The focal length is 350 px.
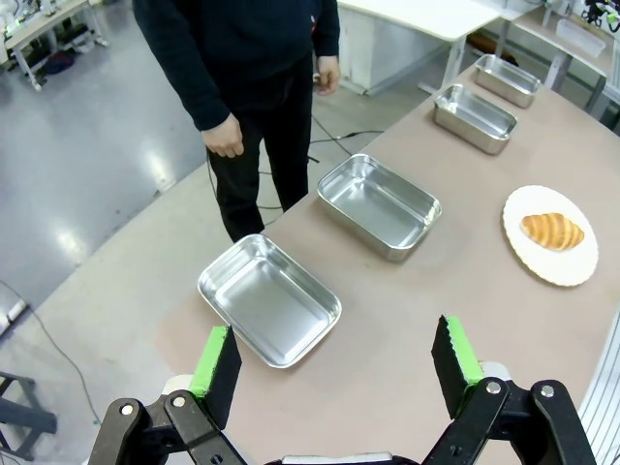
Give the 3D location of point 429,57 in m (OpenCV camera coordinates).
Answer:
(0.957, -1.445, 2.457)

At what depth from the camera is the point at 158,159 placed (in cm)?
198.9

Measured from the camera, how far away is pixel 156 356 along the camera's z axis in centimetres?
135.8

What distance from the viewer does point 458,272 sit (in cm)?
53.2

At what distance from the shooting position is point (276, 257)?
521 mm

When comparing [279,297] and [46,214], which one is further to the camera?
[46,214]

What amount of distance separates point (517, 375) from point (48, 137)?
320.9 cm

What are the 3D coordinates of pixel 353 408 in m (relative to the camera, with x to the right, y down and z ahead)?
(0.057, 0.226, 0.428)

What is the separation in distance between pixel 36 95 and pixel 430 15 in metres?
3.785

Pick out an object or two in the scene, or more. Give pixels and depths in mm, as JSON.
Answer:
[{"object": "bread", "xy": [552, 231], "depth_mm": 525}]

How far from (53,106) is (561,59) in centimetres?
388.2

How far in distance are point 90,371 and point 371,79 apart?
2286 mm

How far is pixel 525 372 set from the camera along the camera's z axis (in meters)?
0.434

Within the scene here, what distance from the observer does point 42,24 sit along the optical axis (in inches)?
96.27

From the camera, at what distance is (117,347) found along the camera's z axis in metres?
1.377

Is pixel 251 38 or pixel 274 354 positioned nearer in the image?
pixel 274 354

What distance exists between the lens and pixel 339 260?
0.552 metres

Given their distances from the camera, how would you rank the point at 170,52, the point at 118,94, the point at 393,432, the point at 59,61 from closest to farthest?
the point at 393,432
the point at 170,52
the point at 118,94
the point at 59,61
